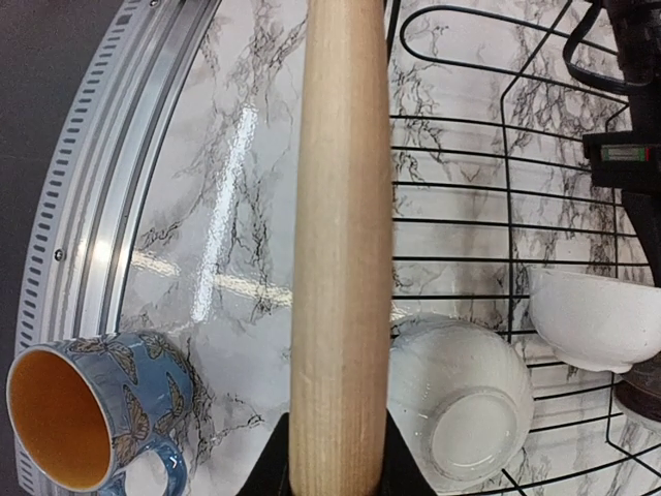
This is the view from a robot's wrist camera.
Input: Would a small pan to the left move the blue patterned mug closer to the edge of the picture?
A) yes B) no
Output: B)
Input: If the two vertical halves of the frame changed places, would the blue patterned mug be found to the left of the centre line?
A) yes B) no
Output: B)
